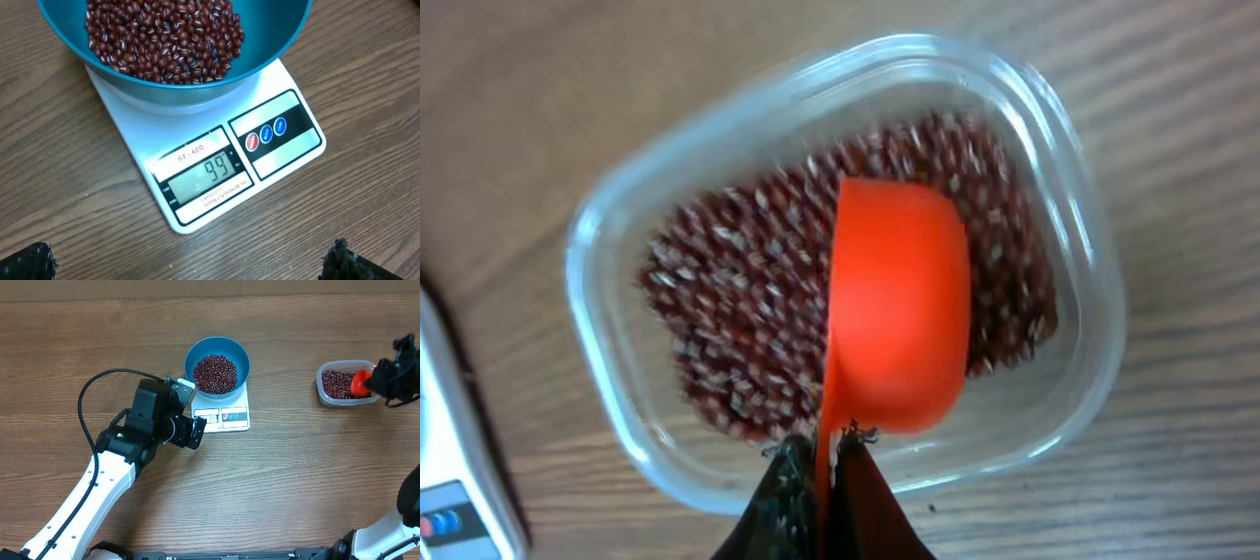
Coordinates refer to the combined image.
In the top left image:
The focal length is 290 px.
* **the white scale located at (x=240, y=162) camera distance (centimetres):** 23.0
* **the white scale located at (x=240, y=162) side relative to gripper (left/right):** right
